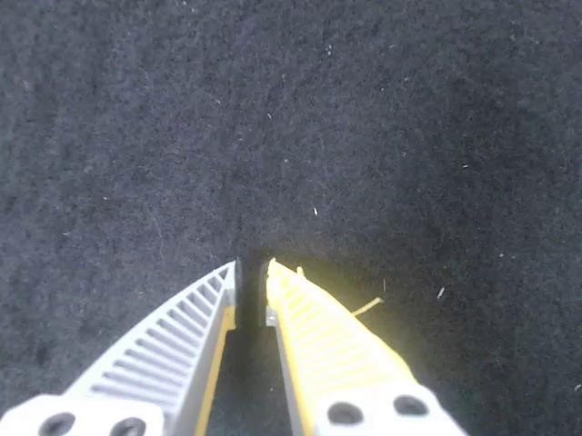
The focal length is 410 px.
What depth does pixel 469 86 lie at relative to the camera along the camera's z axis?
0.140m

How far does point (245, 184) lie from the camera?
131mm

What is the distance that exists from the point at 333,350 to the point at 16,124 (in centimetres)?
11.2

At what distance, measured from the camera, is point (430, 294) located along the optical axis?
0.137 metres

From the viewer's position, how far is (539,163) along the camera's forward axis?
14.2 centimetres

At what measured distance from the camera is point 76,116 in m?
0.126

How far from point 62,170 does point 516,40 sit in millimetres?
154

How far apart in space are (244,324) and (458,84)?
0.106 m

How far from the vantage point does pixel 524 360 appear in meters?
0.140

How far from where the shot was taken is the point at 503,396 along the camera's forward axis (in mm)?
139

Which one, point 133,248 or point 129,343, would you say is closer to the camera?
point 129,343

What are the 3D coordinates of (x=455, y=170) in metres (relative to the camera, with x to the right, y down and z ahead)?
(0.058, -0.014, 0.139)

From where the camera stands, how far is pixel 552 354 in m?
0.141

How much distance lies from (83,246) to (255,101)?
0.069 metres

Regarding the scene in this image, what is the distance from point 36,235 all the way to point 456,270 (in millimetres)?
132

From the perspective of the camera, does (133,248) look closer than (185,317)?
No

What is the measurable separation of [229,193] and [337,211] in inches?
1.39

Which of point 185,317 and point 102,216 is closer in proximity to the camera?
point 185,317

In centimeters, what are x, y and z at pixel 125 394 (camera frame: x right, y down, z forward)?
(-2.8, 3.3, 7.5)

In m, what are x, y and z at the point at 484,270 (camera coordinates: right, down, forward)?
(0.068, 0.020, 0.139)

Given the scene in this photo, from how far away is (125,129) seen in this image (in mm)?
128
